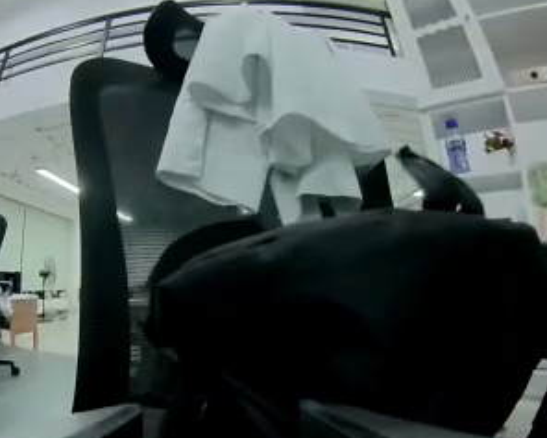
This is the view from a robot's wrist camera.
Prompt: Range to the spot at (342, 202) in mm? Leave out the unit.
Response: 337

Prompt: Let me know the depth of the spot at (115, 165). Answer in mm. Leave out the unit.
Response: 287

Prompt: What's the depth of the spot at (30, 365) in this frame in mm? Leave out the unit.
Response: 1330

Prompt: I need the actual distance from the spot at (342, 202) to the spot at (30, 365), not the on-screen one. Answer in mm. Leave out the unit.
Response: 2298

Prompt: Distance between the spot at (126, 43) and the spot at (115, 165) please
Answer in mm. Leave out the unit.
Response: 3267

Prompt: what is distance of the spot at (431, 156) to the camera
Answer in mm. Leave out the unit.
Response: 921

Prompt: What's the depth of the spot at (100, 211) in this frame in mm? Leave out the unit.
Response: 241

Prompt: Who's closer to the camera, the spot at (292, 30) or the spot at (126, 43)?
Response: spot at (292, 30)

